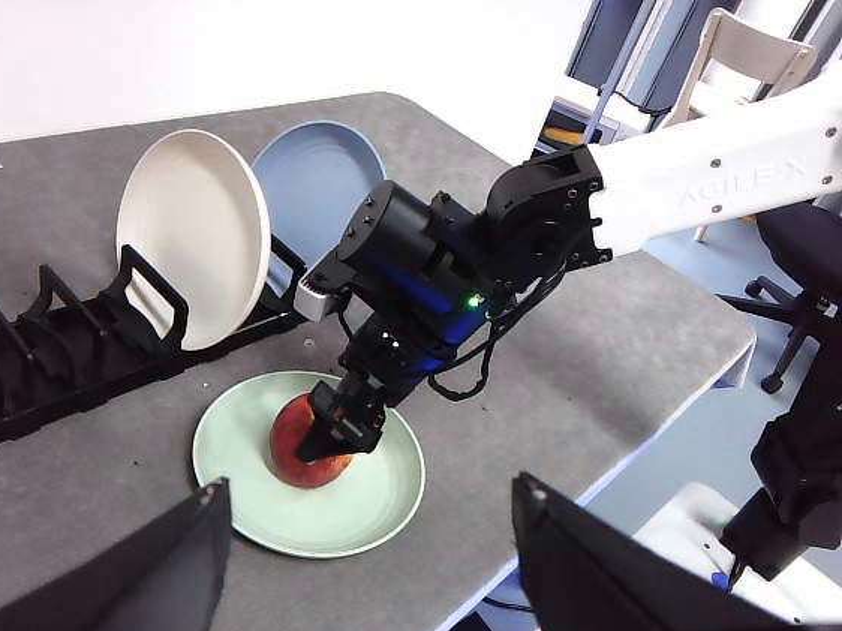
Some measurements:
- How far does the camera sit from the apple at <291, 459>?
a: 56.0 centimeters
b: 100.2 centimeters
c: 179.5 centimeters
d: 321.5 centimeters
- a: 56.0 centimeters
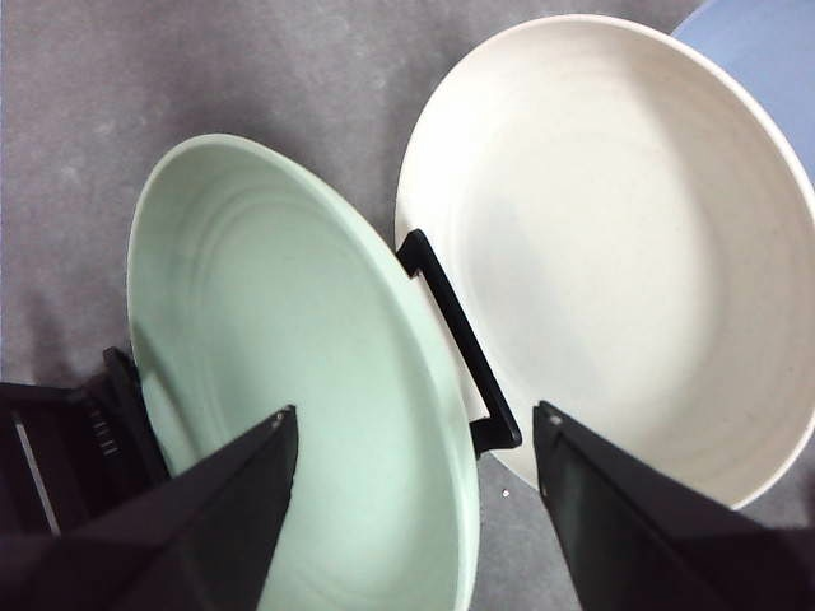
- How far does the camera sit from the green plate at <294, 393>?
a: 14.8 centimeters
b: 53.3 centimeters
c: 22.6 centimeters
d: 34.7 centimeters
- c: 22.6 centimeters
